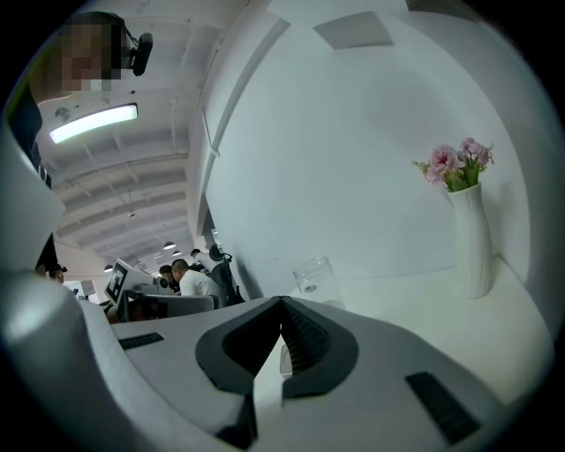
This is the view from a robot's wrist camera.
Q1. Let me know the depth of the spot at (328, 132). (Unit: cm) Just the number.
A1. 42.3

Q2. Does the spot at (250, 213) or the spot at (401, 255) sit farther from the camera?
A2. spot at (250, 213)

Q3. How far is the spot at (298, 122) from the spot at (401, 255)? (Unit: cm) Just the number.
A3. 65.9

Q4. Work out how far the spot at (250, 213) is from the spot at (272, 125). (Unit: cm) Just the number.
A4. 62.7

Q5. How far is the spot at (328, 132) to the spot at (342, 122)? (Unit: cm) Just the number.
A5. 6.3

